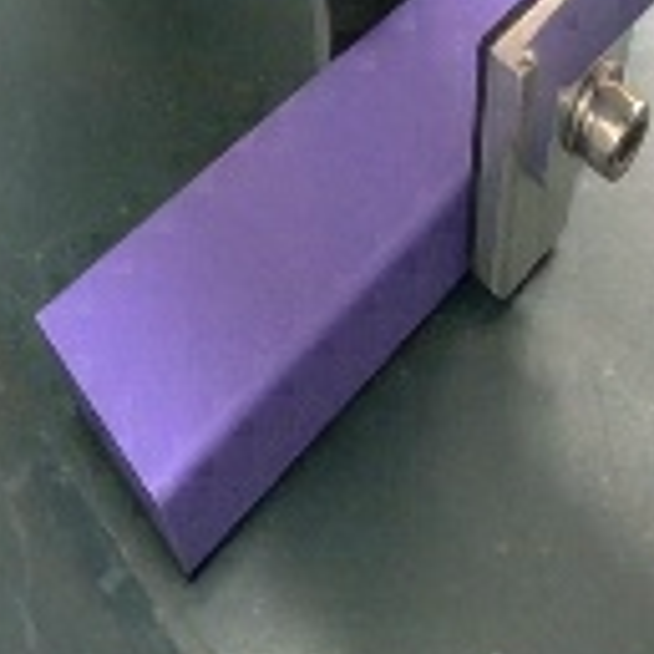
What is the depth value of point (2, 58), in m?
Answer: It's roughly 0.172 meters from the lens.
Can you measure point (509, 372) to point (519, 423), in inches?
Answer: Around 0.3 inches.
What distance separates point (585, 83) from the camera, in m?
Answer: 0.124 meters, roughly.
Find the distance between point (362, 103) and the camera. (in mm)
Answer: Close to 148 millimeters.
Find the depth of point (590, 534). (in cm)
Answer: It's roughly 12.1 centimeters from the lens.
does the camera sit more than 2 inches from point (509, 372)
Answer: Yes
